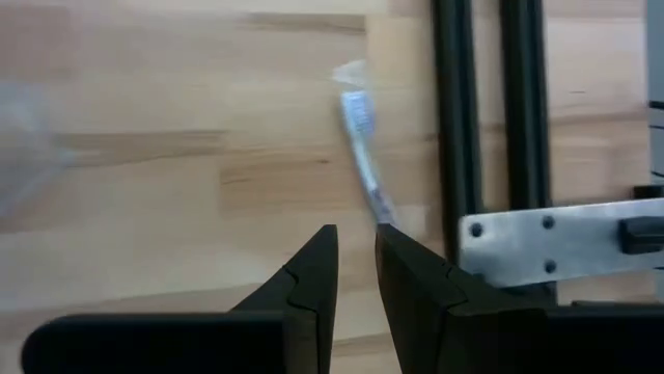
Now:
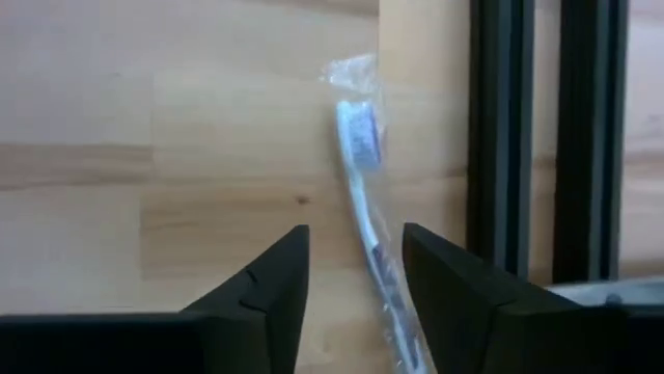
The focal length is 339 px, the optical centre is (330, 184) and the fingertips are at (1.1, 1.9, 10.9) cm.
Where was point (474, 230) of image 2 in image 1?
[445, 176]
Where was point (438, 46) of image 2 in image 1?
[409, 51]
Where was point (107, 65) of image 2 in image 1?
[185, 78]
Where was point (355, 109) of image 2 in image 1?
[354, 97]
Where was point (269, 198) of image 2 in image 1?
[301, 161]
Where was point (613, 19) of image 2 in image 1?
[532, 23]
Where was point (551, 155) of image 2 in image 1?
[498, 122]
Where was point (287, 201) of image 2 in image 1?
[313, 162]
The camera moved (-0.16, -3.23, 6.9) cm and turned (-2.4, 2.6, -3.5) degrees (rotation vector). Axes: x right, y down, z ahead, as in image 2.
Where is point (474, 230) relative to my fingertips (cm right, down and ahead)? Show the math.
Same point in image 1: (445, 176)
Lens distortion: small
Corrected for the turn = (445, 176) rotated by (2.4, -2.6, 3.5) degrees = (429, 168)
Parallax in y = 168 - 230 = -62 px
Pixels from centre = 168 - 184 = -16 px
Depth = (focal length * move down - pixels from centre * move ahead) / parallax = (339 * (-3.23) - (-16) * 6.9) / (-62) = (-1094.97 - (-110.4)) / (-62) = -984.57 / (-62) = 15.9 cm
Right of the camera = (x - centre x) * depth / focal length = (474 - 330) * 15.9 / 339 = 6.8 cm
Down from the camera = (y - centre y) * depth / focal length = (230 - 184) * 15.9 / 339 = 2.2 cm
From the fingertips = (right, down, depth) - fingertips = (6.8, 2.2, 15.9) - (1.1, 1.9, 10.9) = (5.7, 0.3, 5.0) cm
Is that point where the fingertips would close? no
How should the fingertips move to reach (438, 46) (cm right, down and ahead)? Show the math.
Same point in image 1: (409, 51)
Lens distortion: small
Corrected for the turn = (409, 51) rotated by (2.4, -2.6, 3.5) degrees = (403, 40)
Parallax in x = 403 - 438 = -35 px
Pixels from centre = 403 - 330 = 73 px
Depth = (focal length * move right - pixels from centre * move ahead) / parallax = (339 * (-0.16) - 73 * 6.9) / (-35) = (-54.24 - 503.7) / (-35) = -557.94 / (-35) = 15.9 cm
Right of the camera = (x - centre x) * depth / focal length = (438 - 330) * 15.9 / 339 = 5.1 cm
Down from the camera = (y - centre y) * depth / focal length = (46 - 184) * 15.9 / 339 = -6.5 cm
From the fingertips = (right, down, depth) - fingertips = (5.1, -6.5, 15.9) - (1.1, 1.9, 10.9) = (4.0, -8.4, 5.0) cm
Is that point where the fingertips would close? no
